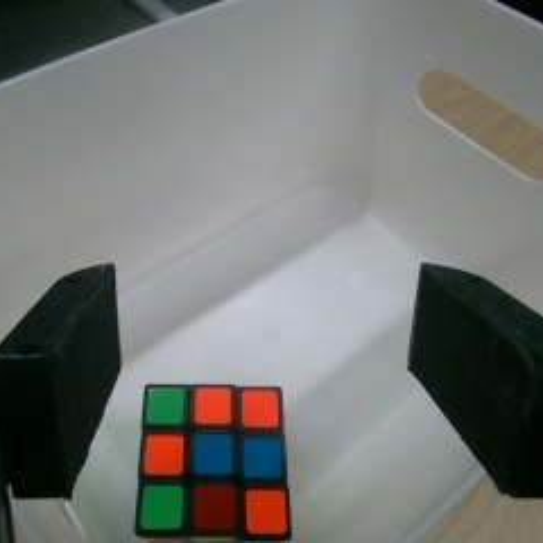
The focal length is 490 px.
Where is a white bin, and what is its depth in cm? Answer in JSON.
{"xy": [191, 170], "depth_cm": 27.0}
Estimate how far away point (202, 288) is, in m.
0.297
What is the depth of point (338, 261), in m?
0.316
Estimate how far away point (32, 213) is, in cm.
22.2
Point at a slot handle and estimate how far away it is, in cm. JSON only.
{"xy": [492, 125], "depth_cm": 40.6}
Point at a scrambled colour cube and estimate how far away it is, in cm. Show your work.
Location: (213, 460)
Opposite edges: (141, 462), (286, 462)
Size in the image = 286 - 141 = 145 px
Actual size ≈ 5.5 cm
Depth = focal length * actual size / size in the image = 490 * 5.5 / 145 = 18.6 cm
